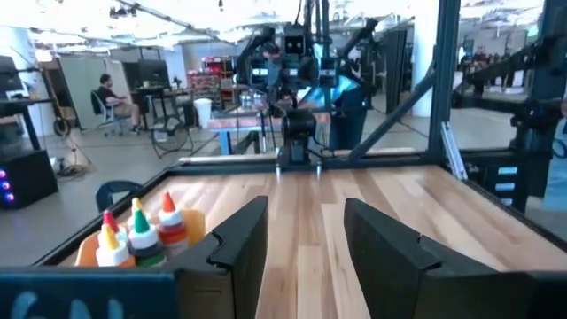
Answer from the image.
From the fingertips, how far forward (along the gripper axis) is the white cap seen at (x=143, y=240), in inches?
6.6 inches
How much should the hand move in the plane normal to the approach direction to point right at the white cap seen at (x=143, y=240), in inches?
6.6 inches to the left, then 5.2 inches down
